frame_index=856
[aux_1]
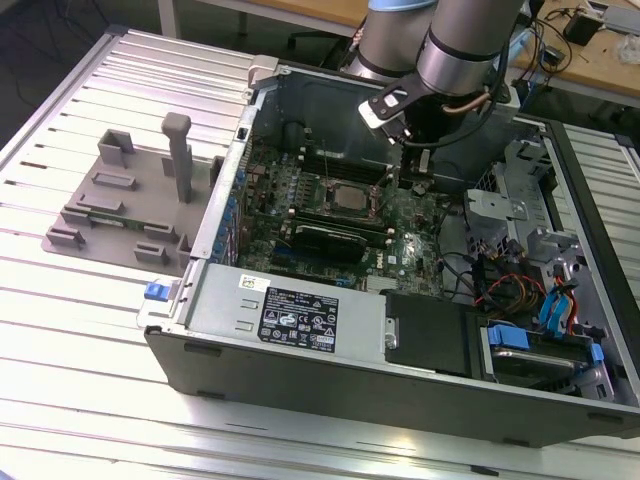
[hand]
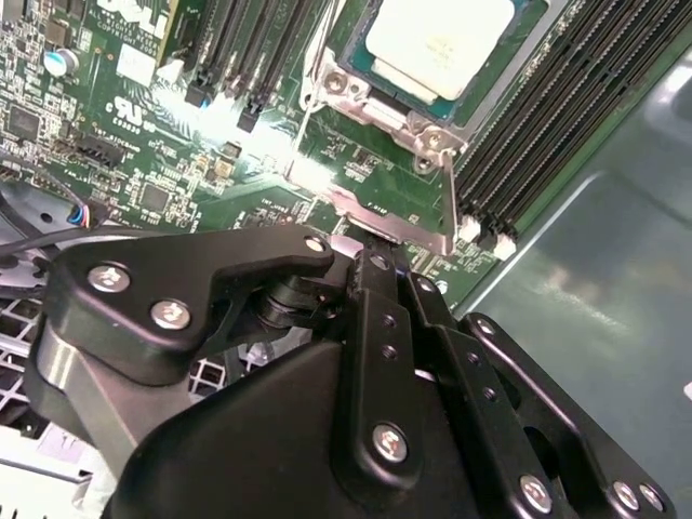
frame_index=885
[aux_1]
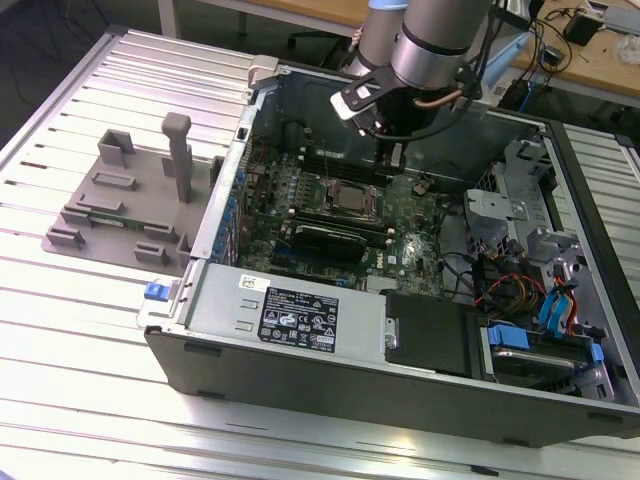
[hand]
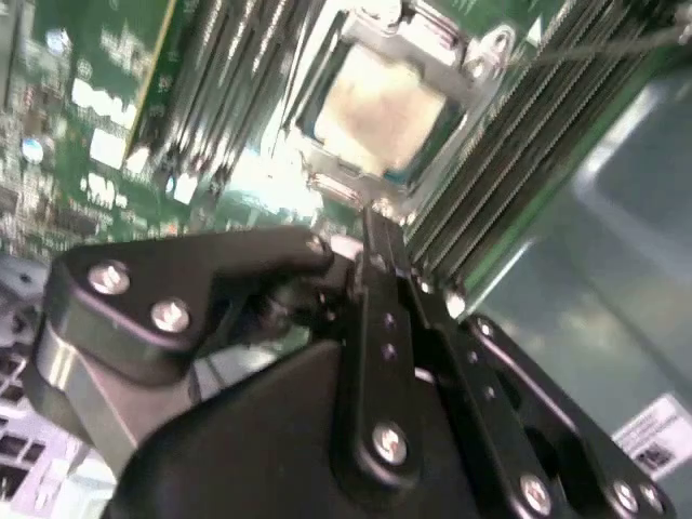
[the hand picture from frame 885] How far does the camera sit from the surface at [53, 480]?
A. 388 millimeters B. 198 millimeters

B

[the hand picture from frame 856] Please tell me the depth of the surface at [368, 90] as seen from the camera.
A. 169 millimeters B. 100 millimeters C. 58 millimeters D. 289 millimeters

A

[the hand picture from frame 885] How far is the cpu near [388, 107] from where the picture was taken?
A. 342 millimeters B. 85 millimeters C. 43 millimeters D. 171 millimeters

D

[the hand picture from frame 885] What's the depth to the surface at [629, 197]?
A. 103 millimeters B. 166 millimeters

B

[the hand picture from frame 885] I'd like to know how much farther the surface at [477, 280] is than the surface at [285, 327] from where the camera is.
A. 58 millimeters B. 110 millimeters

B

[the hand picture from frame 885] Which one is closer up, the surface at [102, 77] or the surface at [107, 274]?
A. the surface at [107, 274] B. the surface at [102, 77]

A

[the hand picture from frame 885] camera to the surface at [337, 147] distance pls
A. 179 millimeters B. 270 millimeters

A

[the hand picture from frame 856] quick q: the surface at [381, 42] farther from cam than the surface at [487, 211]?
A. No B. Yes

A

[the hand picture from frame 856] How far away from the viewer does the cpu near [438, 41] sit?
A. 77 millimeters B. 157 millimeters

B

